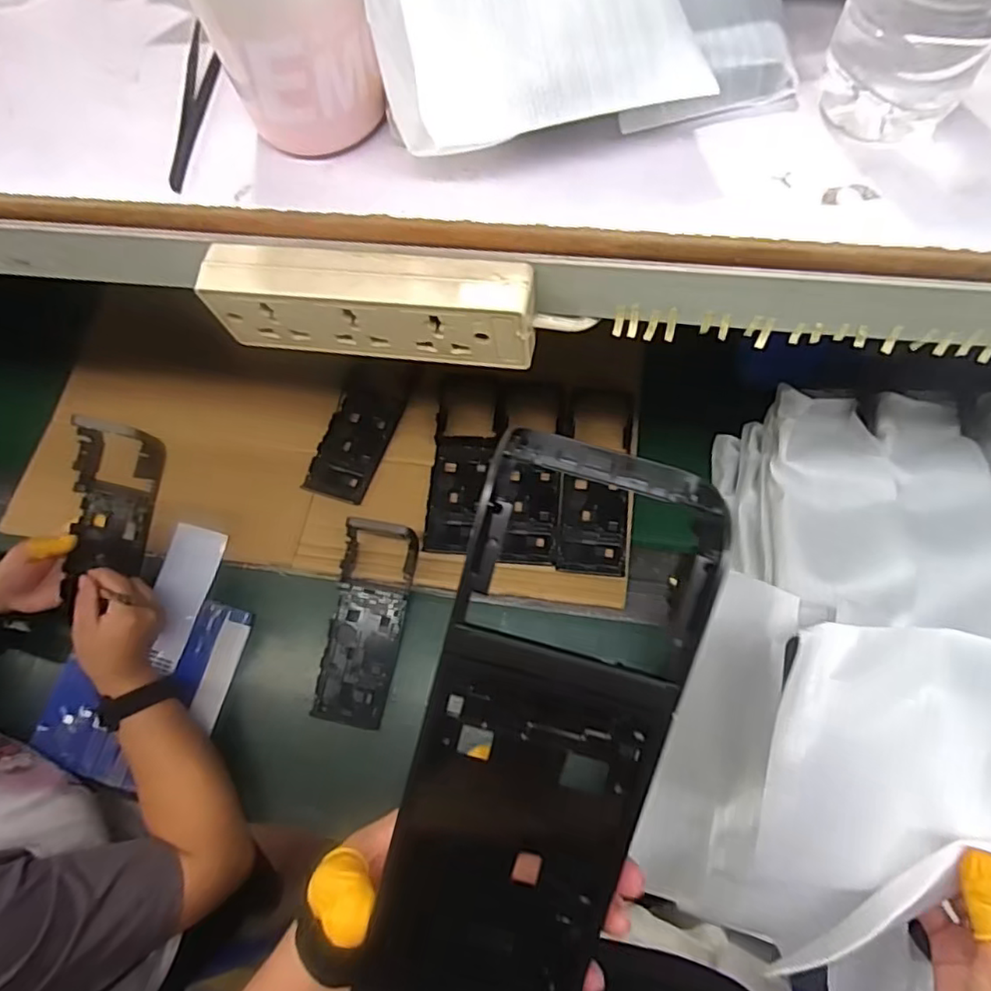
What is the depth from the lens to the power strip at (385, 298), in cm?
32.8
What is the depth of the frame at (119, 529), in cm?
65.0
